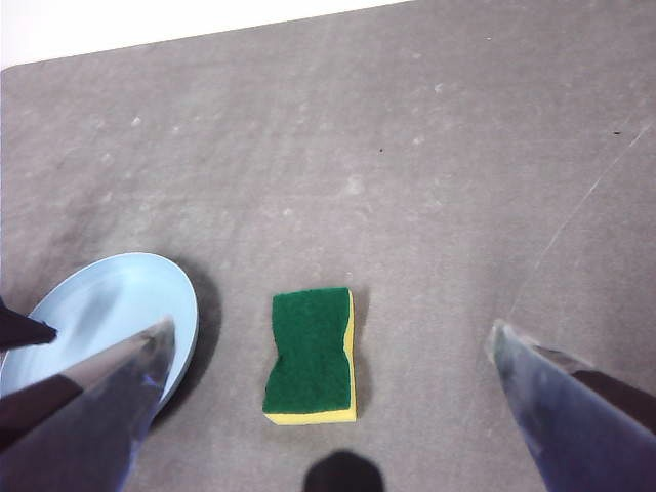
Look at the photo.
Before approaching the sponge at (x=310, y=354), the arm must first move 0.020 meters left and 0.136 meters down.
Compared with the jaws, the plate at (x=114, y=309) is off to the left.
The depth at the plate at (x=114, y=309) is 0.465 meters.
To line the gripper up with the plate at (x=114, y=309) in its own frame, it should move 0.221 meters left and 0.156 meters down.
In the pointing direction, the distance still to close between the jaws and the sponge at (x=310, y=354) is 0.188 meters.
